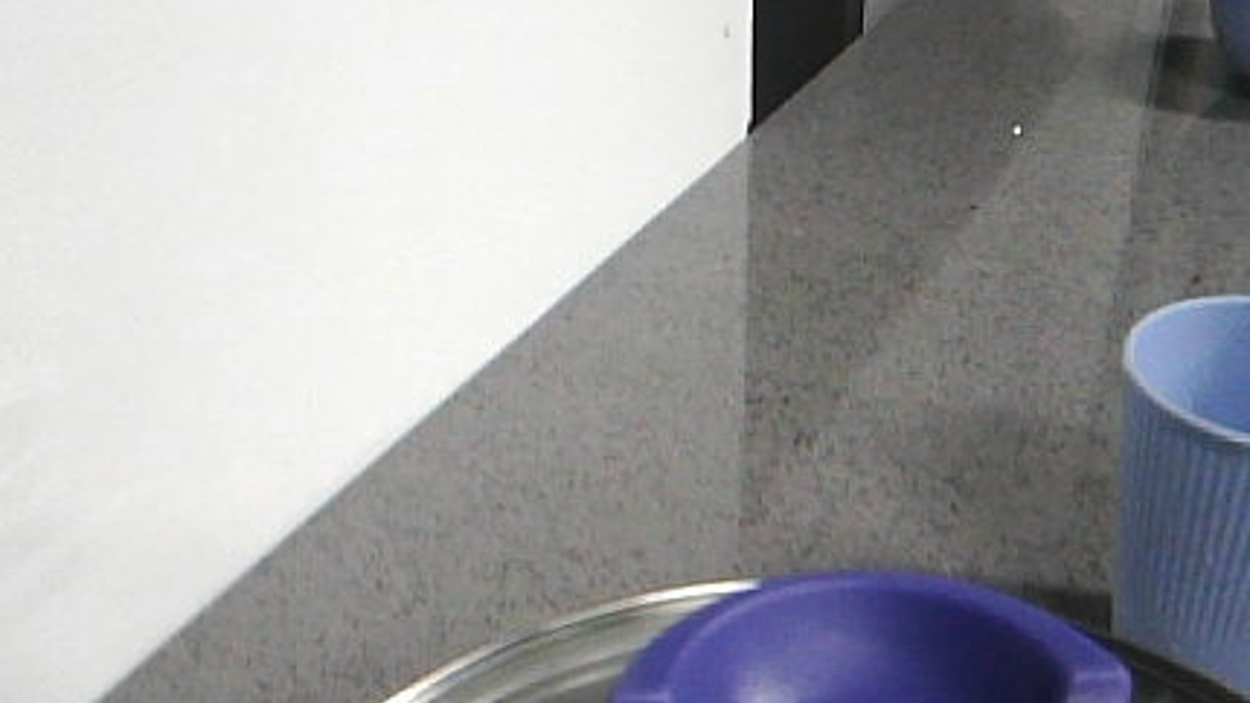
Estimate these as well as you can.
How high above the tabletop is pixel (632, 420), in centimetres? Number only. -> 0.0
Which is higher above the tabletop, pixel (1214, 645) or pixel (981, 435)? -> pixel (1214, 645)
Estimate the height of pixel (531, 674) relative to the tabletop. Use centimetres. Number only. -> 15.2
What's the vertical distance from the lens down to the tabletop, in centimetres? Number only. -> 30.1
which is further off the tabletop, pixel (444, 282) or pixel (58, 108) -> pixel (58, 108)
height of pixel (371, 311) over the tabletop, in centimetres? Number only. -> 5.6
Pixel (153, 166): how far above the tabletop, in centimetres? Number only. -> 14.3
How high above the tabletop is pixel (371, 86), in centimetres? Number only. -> 13.3
